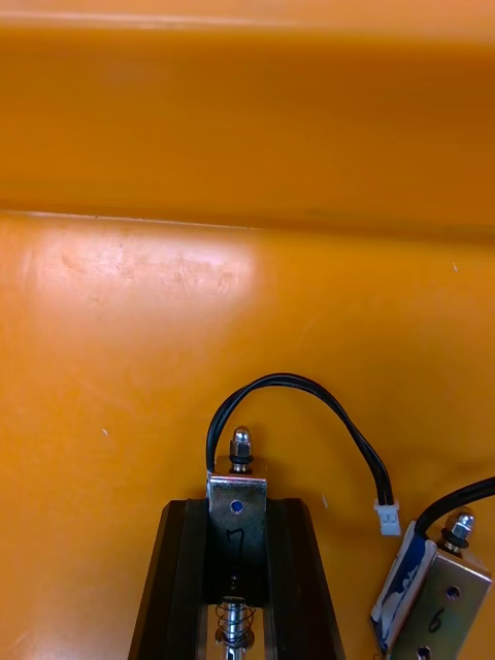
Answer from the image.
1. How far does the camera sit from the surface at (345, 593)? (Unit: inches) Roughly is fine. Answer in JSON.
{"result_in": 4}
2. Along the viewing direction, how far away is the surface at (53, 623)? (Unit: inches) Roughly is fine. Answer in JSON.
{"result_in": 4}
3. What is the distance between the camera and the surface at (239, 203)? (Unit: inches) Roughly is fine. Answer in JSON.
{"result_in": 4}
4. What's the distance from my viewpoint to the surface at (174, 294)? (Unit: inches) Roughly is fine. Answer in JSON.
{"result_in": 4}
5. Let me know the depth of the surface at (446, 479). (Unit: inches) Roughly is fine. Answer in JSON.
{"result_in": 4}
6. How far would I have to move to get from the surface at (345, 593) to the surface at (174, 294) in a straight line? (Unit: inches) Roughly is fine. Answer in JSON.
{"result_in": 4}
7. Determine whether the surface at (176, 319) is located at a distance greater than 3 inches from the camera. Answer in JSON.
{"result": true}
